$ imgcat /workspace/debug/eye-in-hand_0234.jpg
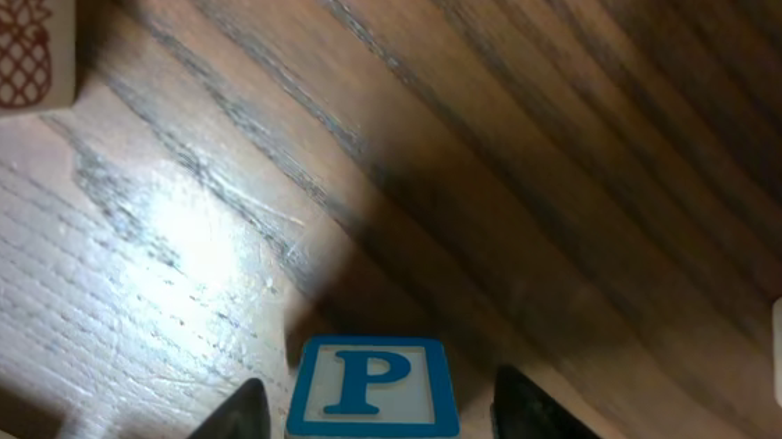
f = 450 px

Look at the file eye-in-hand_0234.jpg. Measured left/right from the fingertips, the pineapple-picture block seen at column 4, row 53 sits 54 mm to the left.
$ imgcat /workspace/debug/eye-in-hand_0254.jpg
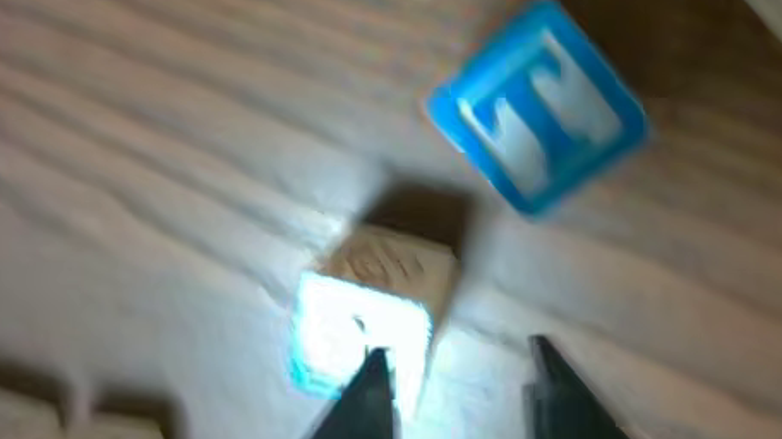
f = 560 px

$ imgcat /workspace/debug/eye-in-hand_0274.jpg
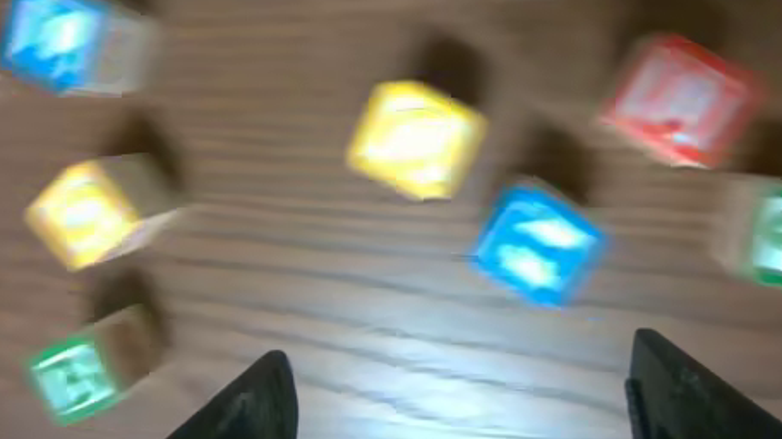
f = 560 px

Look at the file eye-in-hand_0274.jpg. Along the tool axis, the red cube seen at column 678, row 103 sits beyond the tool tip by 87 mm.
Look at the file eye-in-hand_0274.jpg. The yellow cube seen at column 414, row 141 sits 96 mm from the gripper's fingertips.
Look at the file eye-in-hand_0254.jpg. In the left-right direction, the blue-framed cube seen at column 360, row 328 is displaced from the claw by 18 mm to the left.
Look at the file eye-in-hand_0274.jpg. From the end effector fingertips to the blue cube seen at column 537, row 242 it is 87 mm.
